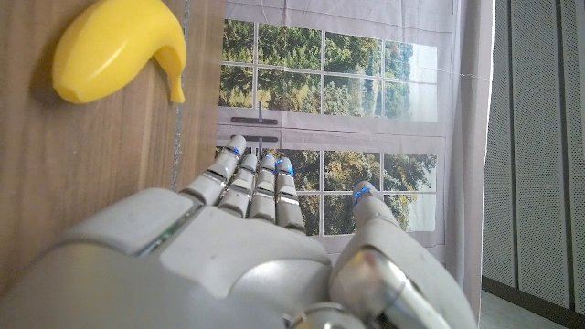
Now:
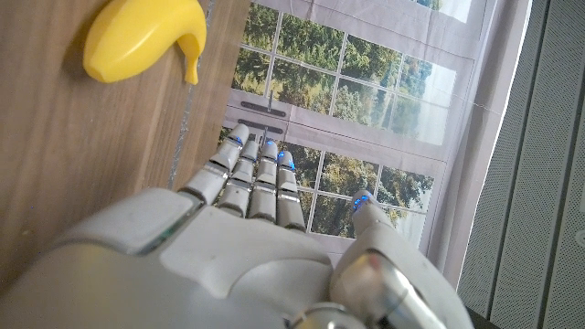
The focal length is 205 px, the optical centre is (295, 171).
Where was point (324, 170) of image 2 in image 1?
[326, 169]
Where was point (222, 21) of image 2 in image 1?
[199, 38]
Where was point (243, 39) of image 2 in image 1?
[223, 56]
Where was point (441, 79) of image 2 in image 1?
[423, 57]
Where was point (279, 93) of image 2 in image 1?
[267, 102]
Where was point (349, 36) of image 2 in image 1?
[327, 33]
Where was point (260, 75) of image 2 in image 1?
[246, 88]
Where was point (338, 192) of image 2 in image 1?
[344, 189]
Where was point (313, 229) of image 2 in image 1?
[325, 231]
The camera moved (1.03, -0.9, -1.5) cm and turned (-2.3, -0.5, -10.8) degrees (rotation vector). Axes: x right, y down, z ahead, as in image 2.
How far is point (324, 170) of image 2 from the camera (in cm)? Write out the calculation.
Same point in image 1: (326, 169)
Lens distortion: small
With the camera's turn undone = (326, 169) rotated by (2.3, 0.5, 10.8) degrees = (328, 167)
Parallax in x = 328 - 324 = 4 px, too small to triangulate
Depth by eye ≈ 62.3 cm
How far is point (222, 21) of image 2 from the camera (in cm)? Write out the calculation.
Same point in image 1: (199, 38)
Lens distortion: small, but non-square pixels can throw off triangulation
Depth by eye ≈ 36.3 cm
